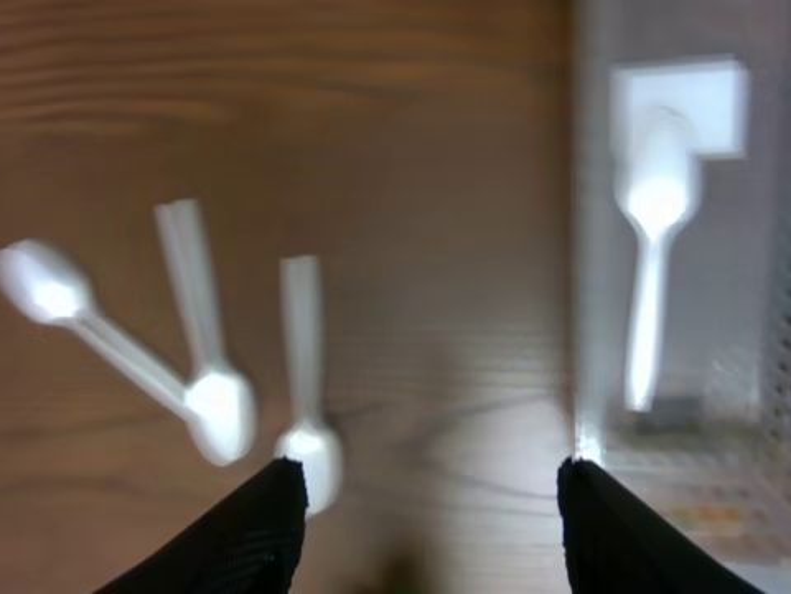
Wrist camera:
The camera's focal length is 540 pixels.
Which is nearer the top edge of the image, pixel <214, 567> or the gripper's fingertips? the gripper's fingertips
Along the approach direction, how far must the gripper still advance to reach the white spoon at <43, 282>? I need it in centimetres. 24.4 centimetres
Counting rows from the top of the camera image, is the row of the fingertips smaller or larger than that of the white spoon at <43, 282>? larger
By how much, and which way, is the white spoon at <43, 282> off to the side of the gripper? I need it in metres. left 0.250 metres
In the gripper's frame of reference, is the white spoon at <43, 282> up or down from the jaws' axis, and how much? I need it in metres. down 0.072 metres
